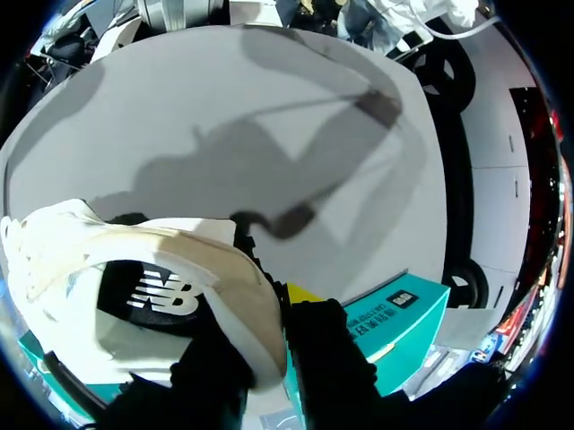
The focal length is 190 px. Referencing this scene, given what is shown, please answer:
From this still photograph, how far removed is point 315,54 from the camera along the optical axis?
0.289 metres

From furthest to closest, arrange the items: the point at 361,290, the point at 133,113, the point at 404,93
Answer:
the point at 404,93
the point at 361,290
the point at 133,113

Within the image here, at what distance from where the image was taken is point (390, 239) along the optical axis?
1.197 ft

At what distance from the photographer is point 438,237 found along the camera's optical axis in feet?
1.466

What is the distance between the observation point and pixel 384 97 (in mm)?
350

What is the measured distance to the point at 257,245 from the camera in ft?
0.910

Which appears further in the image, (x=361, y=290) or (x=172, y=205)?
(x=361, y=290)

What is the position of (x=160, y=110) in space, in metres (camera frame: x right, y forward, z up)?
(-0.186, 0.218, 0.161)

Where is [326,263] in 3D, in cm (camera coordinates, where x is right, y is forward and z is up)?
(7.9, 31.6, -8.6)

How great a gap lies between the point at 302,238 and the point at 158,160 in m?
0.252

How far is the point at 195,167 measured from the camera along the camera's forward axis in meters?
0.244

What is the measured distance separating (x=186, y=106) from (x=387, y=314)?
487mm

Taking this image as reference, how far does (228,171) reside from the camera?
25.9cm

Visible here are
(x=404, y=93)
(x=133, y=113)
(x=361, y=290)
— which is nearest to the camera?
(x=133, y=113)

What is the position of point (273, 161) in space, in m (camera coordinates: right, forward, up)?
(-0.012, 0.278, 0.079)

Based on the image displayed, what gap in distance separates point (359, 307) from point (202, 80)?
1.634 ft

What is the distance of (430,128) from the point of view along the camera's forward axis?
421mm

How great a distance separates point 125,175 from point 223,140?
0.164 meters

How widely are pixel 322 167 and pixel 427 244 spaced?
1.332 ft

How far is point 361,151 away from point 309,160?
119 millimetres

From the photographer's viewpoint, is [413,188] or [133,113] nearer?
[133,113]

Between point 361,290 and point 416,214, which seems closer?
point 361,290

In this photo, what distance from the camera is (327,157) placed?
0.306 metres
